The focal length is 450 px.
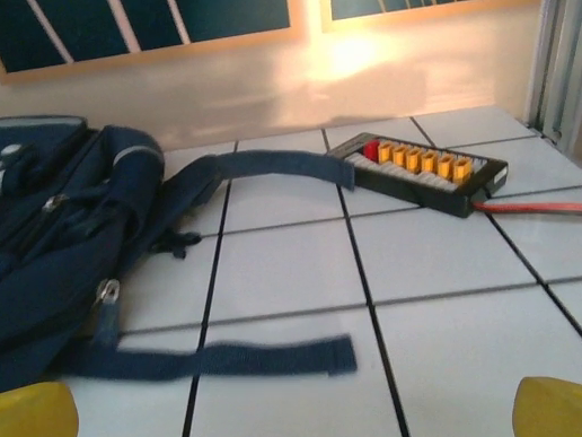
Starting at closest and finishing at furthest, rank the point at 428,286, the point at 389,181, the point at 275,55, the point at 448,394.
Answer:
1. the point at 448,394
2. the point at 428,286
3. the point at 389,181
4. the point at 275,55

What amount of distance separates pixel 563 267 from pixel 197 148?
0.38 meters

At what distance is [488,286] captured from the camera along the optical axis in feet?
0.86

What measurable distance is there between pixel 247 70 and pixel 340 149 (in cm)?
14.8

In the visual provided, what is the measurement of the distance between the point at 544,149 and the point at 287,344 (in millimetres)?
306

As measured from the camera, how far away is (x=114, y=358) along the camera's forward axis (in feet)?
0.81

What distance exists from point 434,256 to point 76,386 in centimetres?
22.9

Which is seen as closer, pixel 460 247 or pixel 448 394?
pixel 448 394

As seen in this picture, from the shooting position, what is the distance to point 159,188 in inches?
14.02

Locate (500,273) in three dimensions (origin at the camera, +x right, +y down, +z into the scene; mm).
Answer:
(127, 34, 270)

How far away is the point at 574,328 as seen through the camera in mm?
229

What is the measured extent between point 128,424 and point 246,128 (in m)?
0.37

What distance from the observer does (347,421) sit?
198 millimetres

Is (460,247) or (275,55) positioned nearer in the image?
(460,247)

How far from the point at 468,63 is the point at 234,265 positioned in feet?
1.15

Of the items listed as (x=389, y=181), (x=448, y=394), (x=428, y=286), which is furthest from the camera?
(x=389, y=181)

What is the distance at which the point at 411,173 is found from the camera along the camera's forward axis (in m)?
0.36

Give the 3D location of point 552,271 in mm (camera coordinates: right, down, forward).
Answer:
(156, 32, 266)

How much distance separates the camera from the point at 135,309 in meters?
0.29

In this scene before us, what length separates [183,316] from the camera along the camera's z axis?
0.898 ft

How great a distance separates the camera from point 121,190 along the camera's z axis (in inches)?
11.93

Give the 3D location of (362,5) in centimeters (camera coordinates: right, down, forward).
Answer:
(7.1, -21.3, 45.5)

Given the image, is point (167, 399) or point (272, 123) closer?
point (167, 399)
